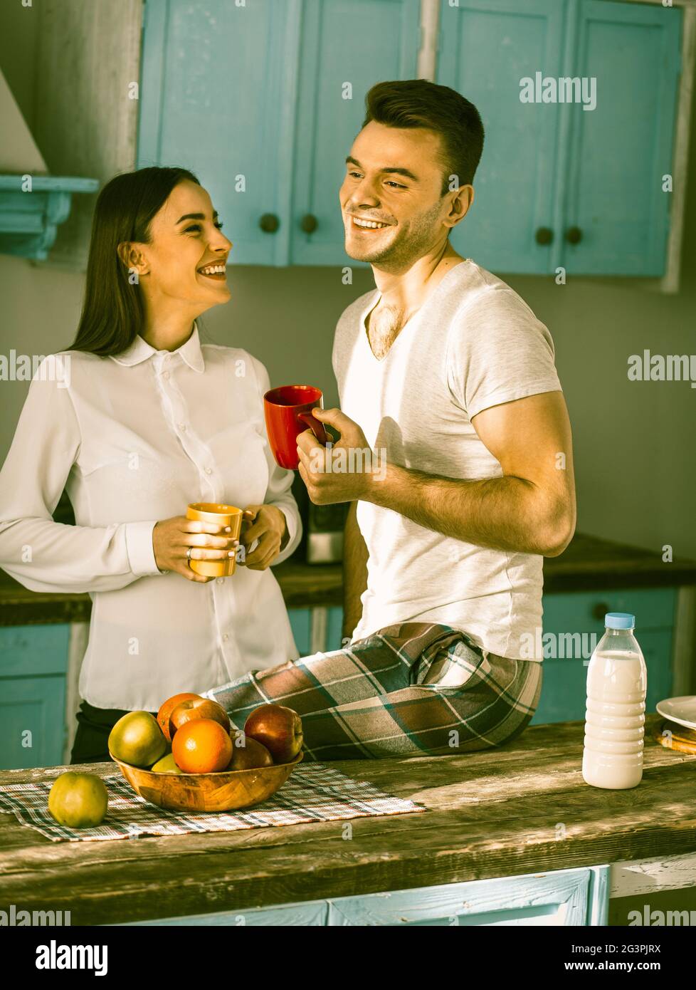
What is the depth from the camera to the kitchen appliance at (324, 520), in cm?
458.6
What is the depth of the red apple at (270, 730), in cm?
294.1
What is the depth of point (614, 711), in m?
3.068
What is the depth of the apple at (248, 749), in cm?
291.3
